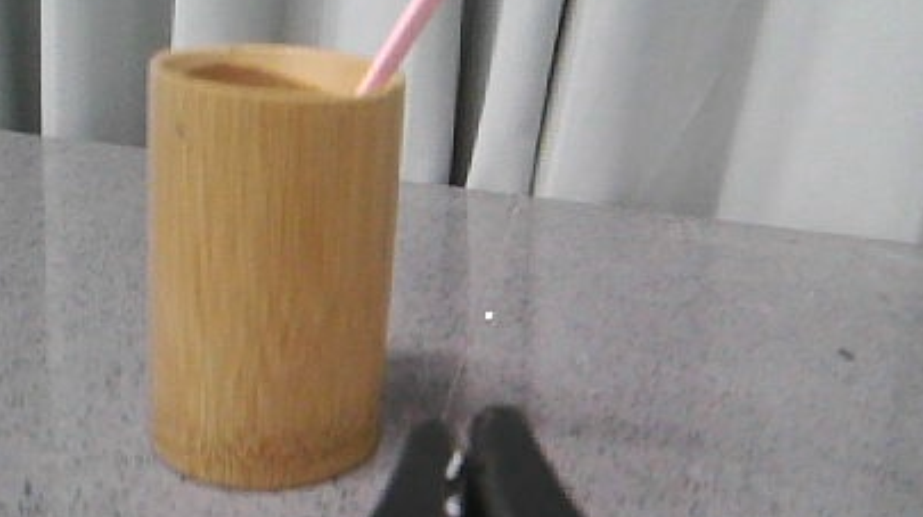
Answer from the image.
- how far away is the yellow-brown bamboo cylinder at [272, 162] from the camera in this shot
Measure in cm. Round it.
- 33 centimetres
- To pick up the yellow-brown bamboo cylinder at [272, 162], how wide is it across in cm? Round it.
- 7 centimetres
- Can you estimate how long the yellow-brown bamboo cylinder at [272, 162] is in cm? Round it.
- 15 centimetres
